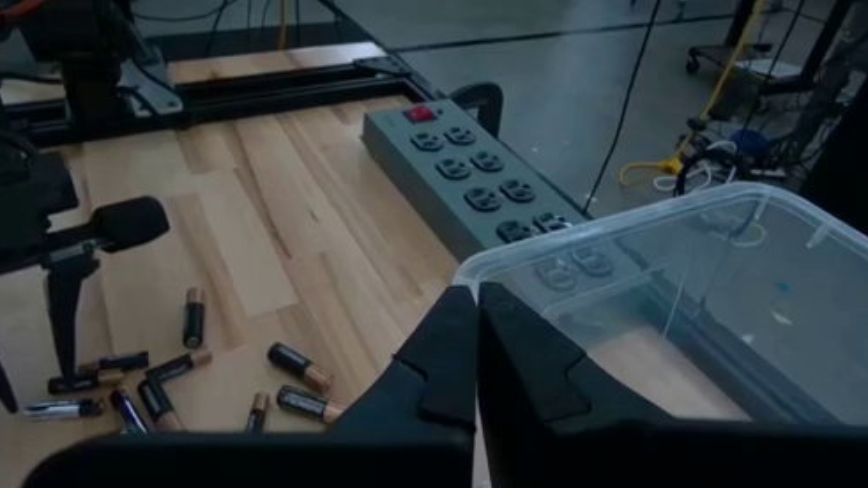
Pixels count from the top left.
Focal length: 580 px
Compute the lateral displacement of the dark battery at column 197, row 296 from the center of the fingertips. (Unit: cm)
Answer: Best guess: 17.2 cm to the left.
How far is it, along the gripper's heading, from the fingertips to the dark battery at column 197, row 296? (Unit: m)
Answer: The dark battery at column 197, row 296 is 0.290 m ahead.
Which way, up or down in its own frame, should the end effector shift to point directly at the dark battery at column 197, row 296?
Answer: It's down in the gripper's frame.
